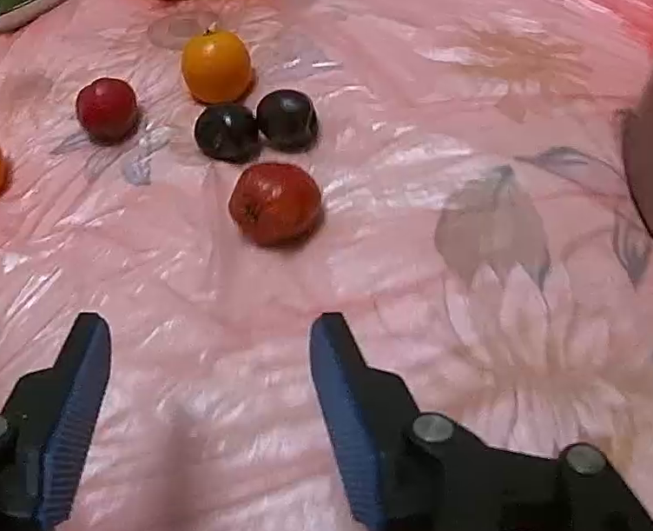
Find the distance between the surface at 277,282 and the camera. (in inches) I'd say 7.4 inches.
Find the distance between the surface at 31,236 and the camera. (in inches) I'd say 8.2 inches.
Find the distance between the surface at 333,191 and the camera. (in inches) I'd say 8.3 inches.
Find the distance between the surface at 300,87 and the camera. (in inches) I'd say 10.0 inches.
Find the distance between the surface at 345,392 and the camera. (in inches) I'd say 3.8 inches.
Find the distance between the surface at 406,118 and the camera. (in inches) I'd say 9.2 inches.
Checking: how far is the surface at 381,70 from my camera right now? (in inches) It's about 10.1 inches away.
